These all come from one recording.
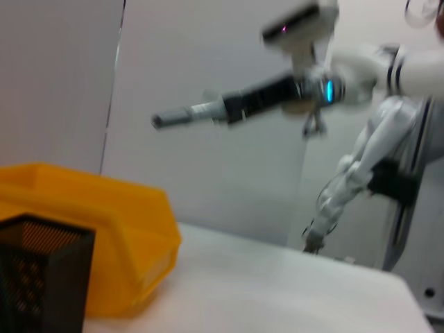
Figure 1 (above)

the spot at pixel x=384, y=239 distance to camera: 207 cm
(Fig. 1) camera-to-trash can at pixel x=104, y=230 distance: 41 cm
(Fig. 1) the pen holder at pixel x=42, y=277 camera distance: 31 cm
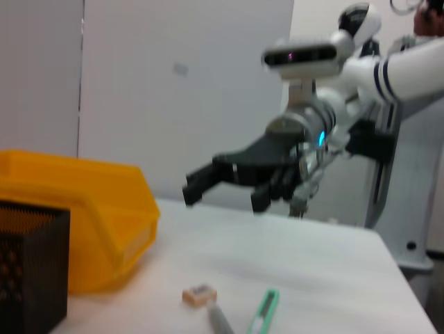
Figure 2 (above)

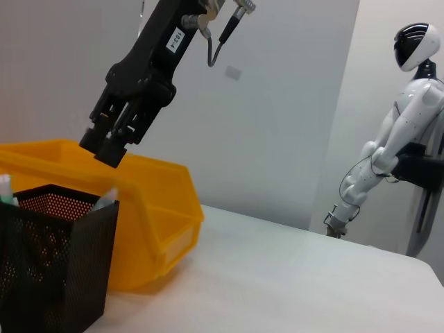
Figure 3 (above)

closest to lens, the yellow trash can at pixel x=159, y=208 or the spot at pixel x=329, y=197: the yellow trash can at pixel x=159, y=208
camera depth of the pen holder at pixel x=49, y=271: 32 cm
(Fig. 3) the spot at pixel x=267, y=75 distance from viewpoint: 81 cm
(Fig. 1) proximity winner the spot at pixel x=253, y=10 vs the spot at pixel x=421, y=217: the spot at pixel x=253, y=10
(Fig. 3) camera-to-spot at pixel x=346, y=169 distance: 255 cm
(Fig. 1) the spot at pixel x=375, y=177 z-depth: 195 cm
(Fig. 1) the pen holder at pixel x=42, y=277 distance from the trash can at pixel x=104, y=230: 10 cm
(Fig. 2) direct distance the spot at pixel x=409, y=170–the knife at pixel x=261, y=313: 173 cm
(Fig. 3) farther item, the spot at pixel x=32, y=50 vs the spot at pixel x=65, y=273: the spot at pixel x=32, y=50
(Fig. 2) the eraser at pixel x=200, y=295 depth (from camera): 46 cm
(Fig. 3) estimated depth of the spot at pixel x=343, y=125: 252 cm
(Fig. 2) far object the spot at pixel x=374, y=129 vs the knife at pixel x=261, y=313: the spot at pixel x=374, y=129
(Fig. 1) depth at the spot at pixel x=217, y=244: 75 cm
